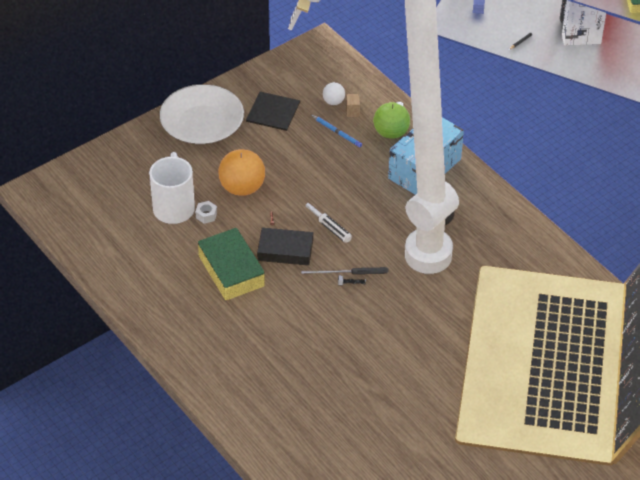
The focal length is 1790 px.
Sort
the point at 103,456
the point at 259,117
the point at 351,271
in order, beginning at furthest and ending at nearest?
the point at 103,456 > the point at 259,117 > the point at 351,271

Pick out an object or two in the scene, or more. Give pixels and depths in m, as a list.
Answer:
- plate (201,114): 3.169 m
- box (285,246): 2.937 m

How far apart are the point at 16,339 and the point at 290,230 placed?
0.939 meters

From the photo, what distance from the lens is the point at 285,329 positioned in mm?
2850

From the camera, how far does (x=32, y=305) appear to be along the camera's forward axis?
3.634 metres

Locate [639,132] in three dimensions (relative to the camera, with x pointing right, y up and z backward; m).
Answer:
(0.763, 0.257, -4.268)

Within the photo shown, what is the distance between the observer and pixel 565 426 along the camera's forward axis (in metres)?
2.712

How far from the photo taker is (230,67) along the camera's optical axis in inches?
140.25

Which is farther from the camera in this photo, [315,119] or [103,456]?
[103,456]

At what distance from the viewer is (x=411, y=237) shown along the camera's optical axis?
293.6 cm

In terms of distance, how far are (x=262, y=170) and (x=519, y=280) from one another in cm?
47.2

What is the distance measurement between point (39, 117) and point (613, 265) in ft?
4.554

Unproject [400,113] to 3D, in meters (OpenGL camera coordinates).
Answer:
(0.140, 0.219, -3.100)

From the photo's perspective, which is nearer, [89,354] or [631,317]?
[631,317]

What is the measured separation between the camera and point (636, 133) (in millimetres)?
4265

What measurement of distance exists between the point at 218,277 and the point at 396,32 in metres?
1.760

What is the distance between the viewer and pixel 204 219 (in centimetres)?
299.3

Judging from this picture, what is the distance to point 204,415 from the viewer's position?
2737 mm
